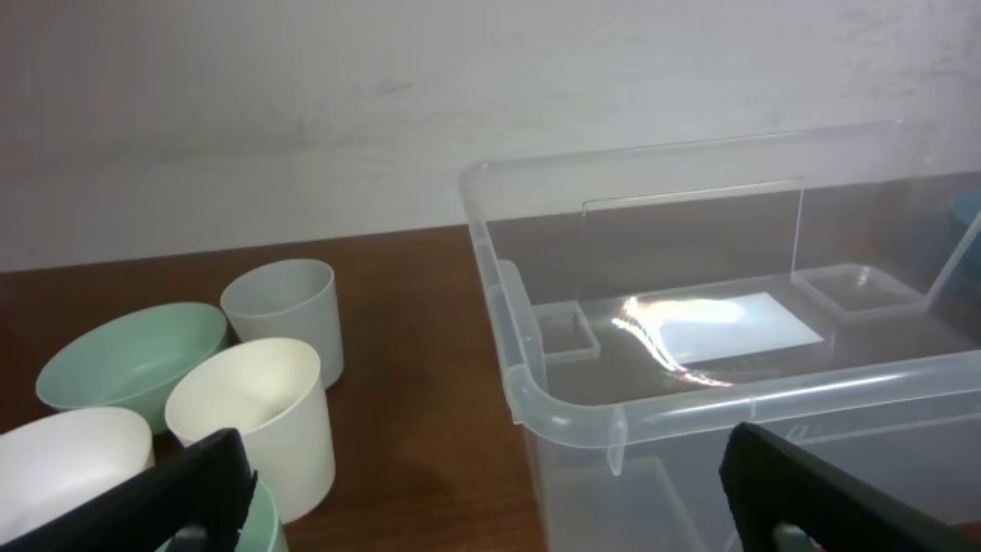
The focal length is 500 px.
If this image were projected onto a see-through screen, is the cup on the right or left for viewers behind the screen?
Answer: right
Is the gripper's left side, from the camera's view, the side facing the cup?
Answer: yes
